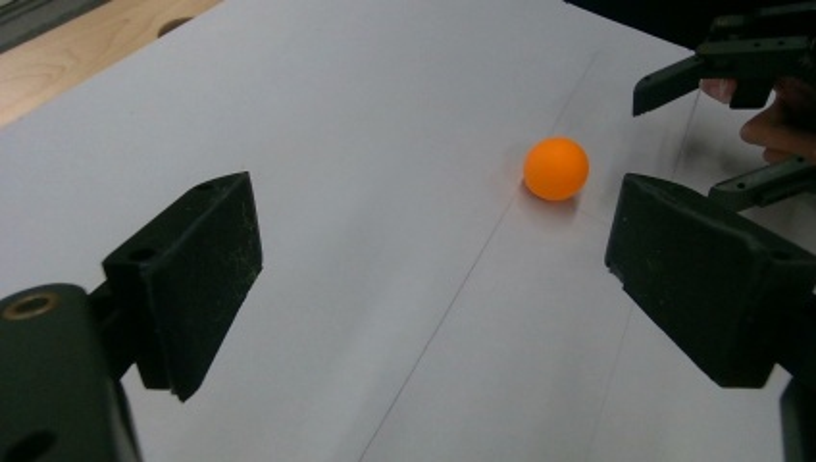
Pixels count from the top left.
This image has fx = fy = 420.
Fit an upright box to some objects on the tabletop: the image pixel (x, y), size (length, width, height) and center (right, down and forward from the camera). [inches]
orange ball: [557, 168], [1.5, 1.2, 1.5], [3.6, -1.3, 10.6] in

